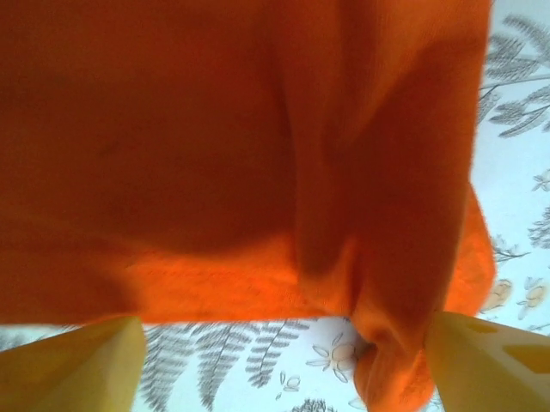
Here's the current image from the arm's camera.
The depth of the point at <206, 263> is 9.7 centimeters.
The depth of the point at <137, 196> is 8.8 centimeters.
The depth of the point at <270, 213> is 9.7 centimeters.
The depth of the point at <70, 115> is 7.6 centimeters.
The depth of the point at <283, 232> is 9.9 centimeters.
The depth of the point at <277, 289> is 11.0 centimeters.
